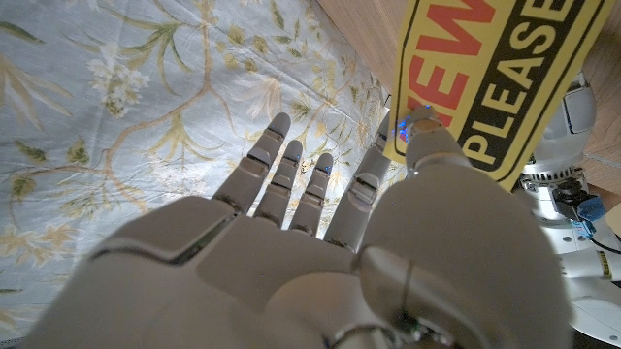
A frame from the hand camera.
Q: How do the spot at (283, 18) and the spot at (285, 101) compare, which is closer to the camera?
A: the spot at (283, 18)
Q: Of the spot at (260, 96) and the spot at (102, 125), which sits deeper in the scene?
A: the spot at (260, 96)
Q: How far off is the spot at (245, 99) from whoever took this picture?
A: 46.2 centimetres
